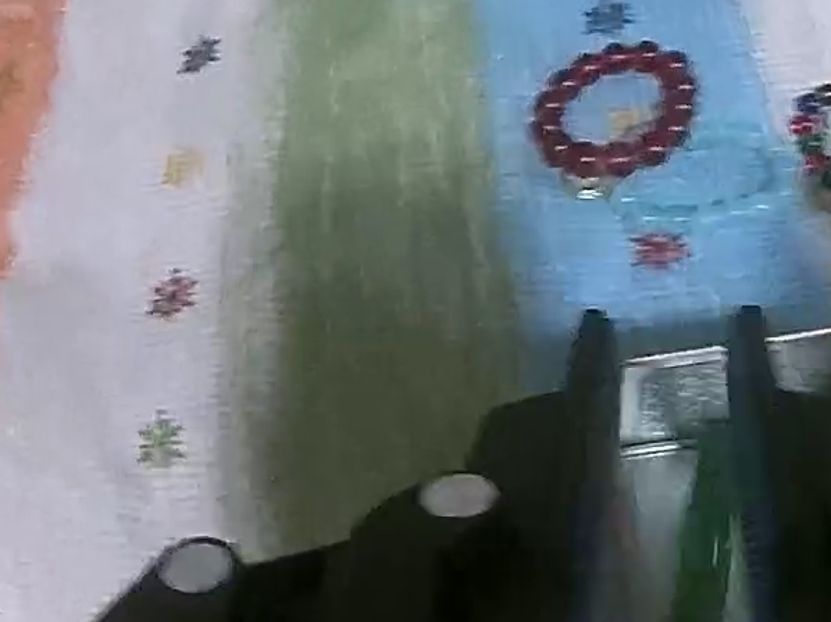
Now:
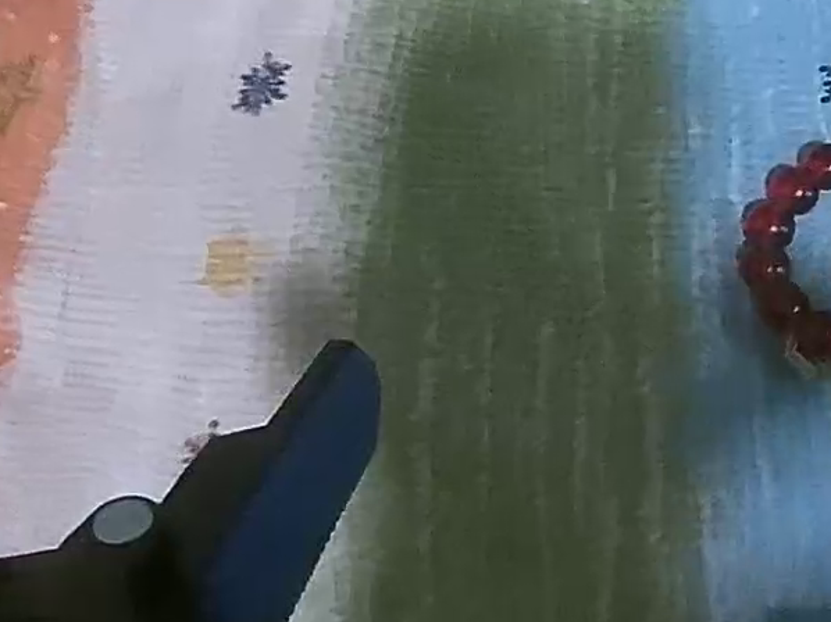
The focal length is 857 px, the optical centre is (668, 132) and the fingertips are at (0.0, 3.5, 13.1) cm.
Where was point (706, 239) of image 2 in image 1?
[507, 119]
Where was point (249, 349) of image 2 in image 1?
[200, 218]
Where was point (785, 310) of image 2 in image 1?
[563, 156]
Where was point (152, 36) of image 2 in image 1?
[110, 37]
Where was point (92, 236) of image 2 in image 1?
[72, 170]
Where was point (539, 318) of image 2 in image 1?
[397, 175]
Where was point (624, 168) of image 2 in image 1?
[450, 82]
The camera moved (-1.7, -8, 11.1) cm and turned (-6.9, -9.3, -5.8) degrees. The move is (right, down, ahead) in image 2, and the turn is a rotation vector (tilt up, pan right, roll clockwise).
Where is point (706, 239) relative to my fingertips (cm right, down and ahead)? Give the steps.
Match in image 1: (507, 119)
Lens distortion: small
Without the rotation = (507, 119) rotated by (6.9, 9.3, 5.8) degrees = (654, 7)
Parallax in y = 7 - 239 = -232 px
Pixels from centre = 7 - 132 = -125 px
Depth = (focal length * move down - pixels from centre * move ahead) / parallax = (857 * (-8) - (-125) * 11.1) / (-232) = (-6856 - (-1387.5)) / (-232) = -5468.5 / (-232) = 23.6 cm
Right of the camera = (x - centre x) * depth / focal length = (706 - 668) * 23.6 / 857 = 1.0 cm
Down from the camera = (y - centre y) * depth / focal length = (239 - 132) * 23.6 / 857 = 2.9 cm
Offset = (right, down, depth) - fingertips = (1.0, 2.9, 23.6) - (0.0, 3.5, 13.1) = (1.0, -0.6, 10.5) cm
Between the fingers? no
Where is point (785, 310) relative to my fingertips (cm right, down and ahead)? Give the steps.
Match in image 1: (563, 156)
Lens distortion: small
Without the rotation = (563, 156) rotated by (6.9, 9.3, 5.8) degrees = (706, 49)
Parallax in y = 49 - 310 = -261 px
Pixels from centre = 49 - 132 = -83 px
Depth = (focal length * move down - pixels from centre * move ahead) / parallax = (857 * (-8) - (-83) * 11.1) / (-261) = (-6856 - (-921.3)) / (-261) = -5934.7 / (-261) = 22.7 cm
Right of the camera = (x - centre x) * depth / focal length = (785 - 668) * 22.7 / 857 = 3.1 cm
Down from the camera = (y - centre y) * depth / focal length = (310 - 132) * 22.7 / 857 = 4.7 cm
Offset = (right, down, depth) - fingertips = (3.1, 4.7, 22.7) - (0.0, 3.5, 13.1) = (3.1, 1.2, 9.6) cm
Between the fingers? no
